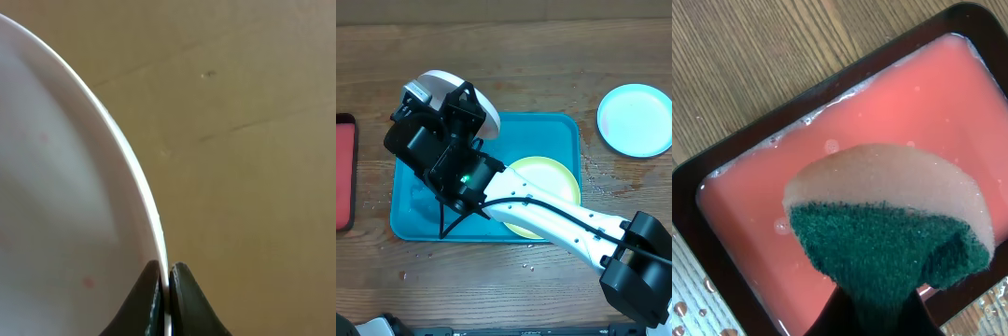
The camera's distance to the red tray @ (x=952, y=101) comes out to 10.0 inches.
In the real scene, point (x=709, y=309) and the red tray @ (x=952, y=101) are separated by 9.9 inches, point to point.
Depth comparison of point (x=913, y=297) and point (x=767, y=258): the farther is point (x=767, y=258).
In the comparison between point (x=879, y=99) and point (x=888, y=306), the closer to the camera is point (x=888, y=306).
The photo places point (x=704, y=98) at a depth of 10.2 inches.
